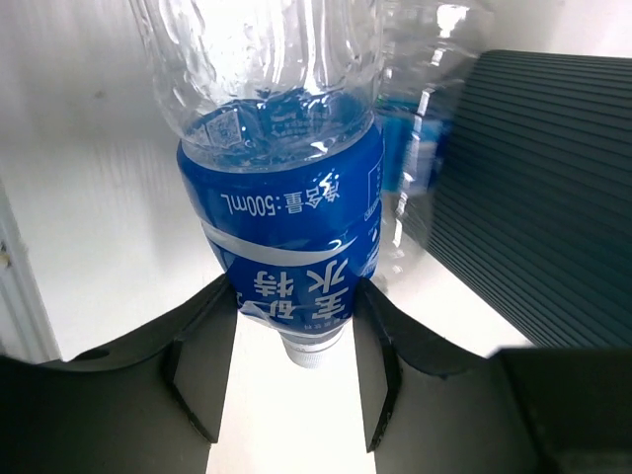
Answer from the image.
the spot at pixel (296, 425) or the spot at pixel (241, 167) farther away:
the spot at pixel (296, 425)
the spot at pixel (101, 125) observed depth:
178 millimetres
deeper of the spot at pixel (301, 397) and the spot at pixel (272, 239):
the spot at pixel (301, 397)
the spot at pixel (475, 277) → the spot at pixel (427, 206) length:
56 millimetres
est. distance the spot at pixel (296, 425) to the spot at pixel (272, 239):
355 millimetres
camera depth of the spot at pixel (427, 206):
244 millimetres
